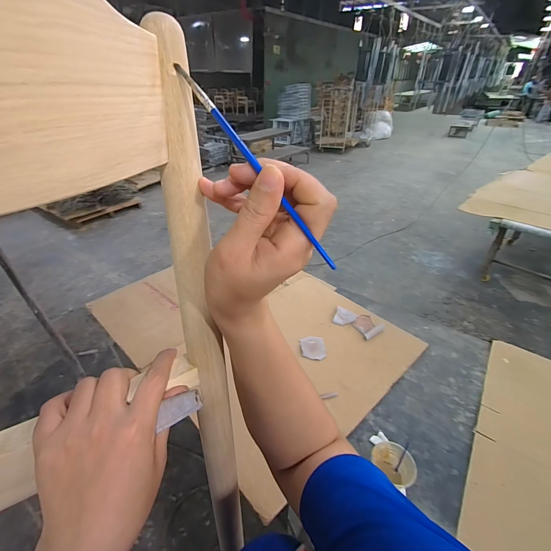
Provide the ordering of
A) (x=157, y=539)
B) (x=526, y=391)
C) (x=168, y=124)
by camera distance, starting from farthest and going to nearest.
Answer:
(x=157, y=539), (x=526, y=391), (x=168, y=124)

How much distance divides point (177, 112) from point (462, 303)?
2.81 meters

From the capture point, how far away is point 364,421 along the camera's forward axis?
0.99 m

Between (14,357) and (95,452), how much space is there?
235.9 centimetres

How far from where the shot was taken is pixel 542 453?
0.90 meters

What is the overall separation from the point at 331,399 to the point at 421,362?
16.61 inches

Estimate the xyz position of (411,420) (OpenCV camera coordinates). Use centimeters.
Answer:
(46.7, 49.9, 99.8)

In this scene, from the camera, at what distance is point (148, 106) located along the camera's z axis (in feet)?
0.63

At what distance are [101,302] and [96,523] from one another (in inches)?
55.18

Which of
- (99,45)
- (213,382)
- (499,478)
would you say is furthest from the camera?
(499,478)

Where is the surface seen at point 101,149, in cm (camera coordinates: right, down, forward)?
(-10.0, -7.2, 16.7)

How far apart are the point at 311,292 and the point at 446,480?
0.95 metres

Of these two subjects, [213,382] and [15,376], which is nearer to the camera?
[213,382]

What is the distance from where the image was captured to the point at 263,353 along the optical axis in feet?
0.91

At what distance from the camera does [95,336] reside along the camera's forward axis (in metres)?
2.12

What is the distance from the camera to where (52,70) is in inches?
5.36

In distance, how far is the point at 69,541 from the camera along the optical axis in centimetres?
20.0

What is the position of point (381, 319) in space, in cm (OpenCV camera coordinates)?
(52.1, 21.6, 143.0)

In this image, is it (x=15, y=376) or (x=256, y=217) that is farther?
(x=15, y=376)

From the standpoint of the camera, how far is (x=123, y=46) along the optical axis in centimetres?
16.7

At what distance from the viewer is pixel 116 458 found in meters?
0.22

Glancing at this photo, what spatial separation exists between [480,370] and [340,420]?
0.62m

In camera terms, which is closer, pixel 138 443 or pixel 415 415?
pixel 138 443
